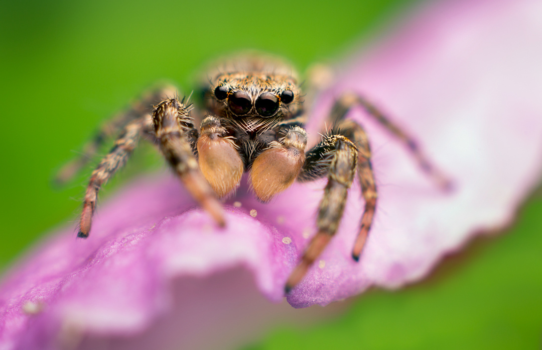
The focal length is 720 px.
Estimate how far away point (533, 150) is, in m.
0.025
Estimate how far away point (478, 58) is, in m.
0.029
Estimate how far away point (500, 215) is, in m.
0.023
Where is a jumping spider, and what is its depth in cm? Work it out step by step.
Position in the image: (251, 145)
Edge pixels: (99, 134), (446, 180)
Size in the image = √((446 − 99)² + (180 − 134)²) = 350 px
True size ≈ 1.1 cm
Depth = focal length × true size ÷ size in the image = 720 × 1.1 ÷ 350 = 2.3 cm
